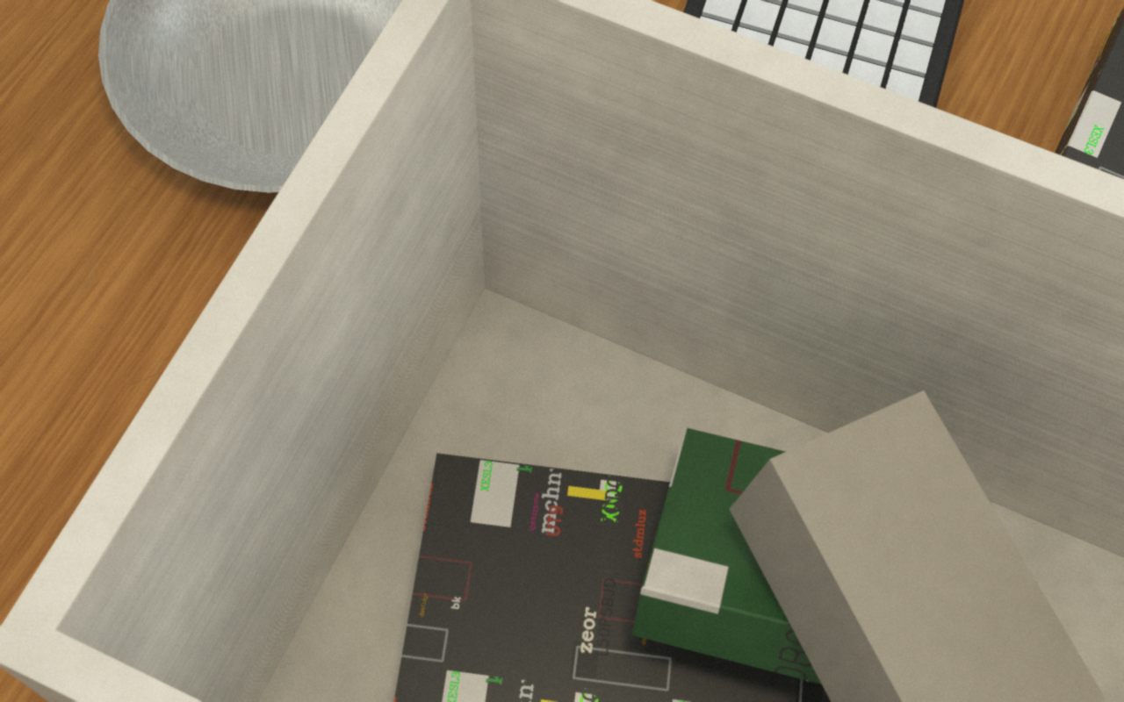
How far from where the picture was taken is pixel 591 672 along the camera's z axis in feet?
1.811

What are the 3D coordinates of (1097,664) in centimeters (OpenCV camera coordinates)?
(21.6, 12.7, 58.7)

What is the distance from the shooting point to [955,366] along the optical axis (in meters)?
0.535

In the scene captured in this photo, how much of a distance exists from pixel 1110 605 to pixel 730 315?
0.655 feet

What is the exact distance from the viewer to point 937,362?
0.538 metres

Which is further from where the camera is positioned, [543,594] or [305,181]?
[543,594]

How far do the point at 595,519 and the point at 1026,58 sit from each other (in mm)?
335

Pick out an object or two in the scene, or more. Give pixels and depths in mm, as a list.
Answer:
- bowl (234, 79): 698 mm

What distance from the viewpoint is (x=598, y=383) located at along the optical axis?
2.082ft

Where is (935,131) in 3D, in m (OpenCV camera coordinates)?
(0.112, -0.066, 0.435)

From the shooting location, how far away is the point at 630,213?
1.781ft

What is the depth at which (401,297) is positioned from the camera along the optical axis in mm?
535

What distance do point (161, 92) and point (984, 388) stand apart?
39.8cm

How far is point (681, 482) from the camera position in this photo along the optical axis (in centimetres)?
54.9

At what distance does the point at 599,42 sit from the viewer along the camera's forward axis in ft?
1.515

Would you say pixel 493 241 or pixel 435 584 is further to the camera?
pixel 493 241

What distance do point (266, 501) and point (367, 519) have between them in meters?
0.127

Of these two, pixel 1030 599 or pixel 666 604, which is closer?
pixel 1030 599
